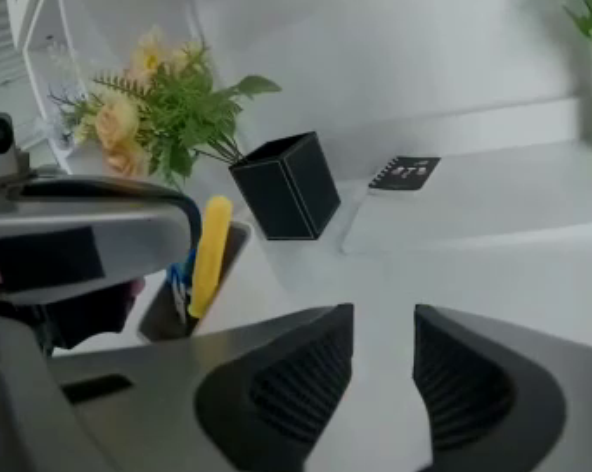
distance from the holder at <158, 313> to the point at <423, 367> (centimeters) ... 23.3
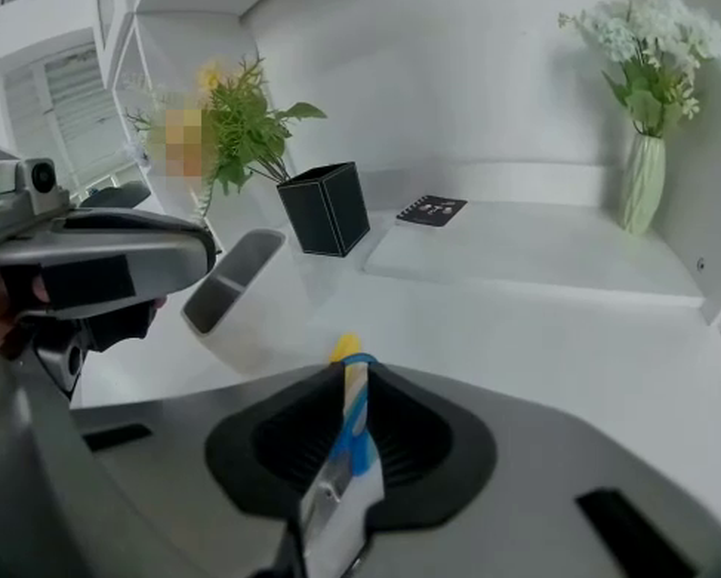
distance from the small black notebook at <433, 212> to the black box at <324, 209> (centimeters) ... 16.3
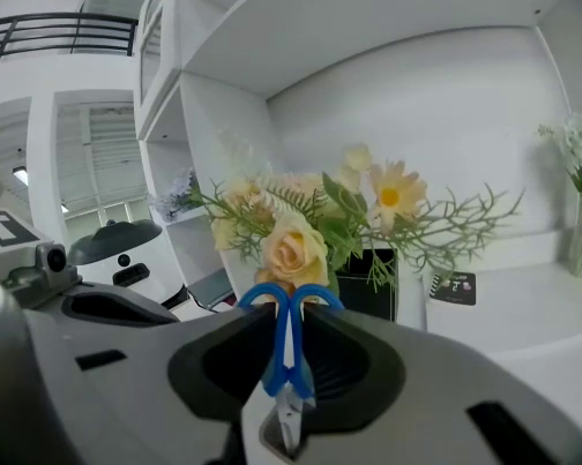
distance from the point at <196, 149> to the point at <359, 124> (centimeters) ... 32.1
